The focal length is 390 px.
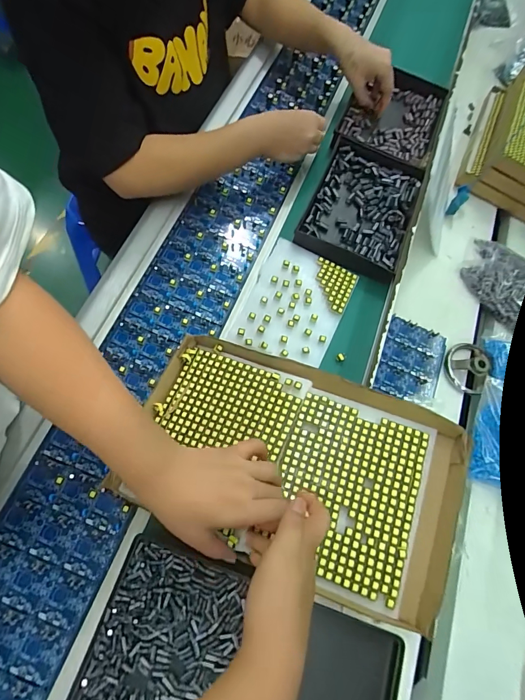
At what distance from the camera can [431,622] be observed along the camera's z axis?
0.37 meters

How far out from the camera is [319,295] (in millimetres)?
560

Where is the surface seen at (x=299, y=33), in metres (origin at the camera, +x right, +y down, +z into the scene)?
(0.064, -0.550, 0.670)

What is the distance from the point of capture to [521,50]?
2.915ft

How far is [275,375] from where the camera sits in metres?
0.48

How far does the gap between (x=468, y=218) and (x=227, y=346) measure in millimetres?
609

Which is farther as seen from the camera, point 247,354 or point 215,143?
point 215,143

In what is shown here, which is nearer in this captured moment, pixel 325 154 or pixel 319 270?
pixel 319 270

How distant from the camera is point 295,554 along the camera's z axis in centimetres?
29.1

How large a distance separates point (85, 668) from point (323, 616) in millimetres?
238

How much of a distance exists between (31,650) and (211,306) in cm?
44.1

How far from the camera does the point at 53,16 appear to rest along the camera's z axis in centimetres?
50.2

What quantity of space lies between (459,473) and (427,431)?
0.05m

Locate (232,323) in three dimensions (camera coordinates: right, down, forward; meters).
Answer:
(-0.042, -0.038, 0.544)

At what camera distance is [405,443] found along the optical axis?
44.3 centimetres

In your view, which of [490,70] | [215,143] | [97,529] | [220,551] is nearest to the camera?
[220,551]

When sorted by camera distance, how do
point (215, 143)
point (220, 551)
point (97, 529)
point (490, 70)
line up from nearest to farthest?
1. point (220, 551)
2. point (97, 529)
3. point (215, 143)
4. point (490, 70)

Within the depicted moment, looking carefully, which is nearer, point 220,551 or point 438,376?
point 220,551

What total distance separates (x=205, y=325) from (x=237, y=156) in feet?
0.87

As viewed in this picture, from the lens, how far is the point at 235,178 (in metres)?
0.64

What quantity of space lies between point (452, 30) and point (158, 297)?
33.14 inches

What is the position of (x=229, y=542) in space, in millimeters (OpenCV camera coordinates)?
(-32, 187, 374)

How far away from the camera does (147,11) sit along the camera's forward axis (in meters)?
0.53
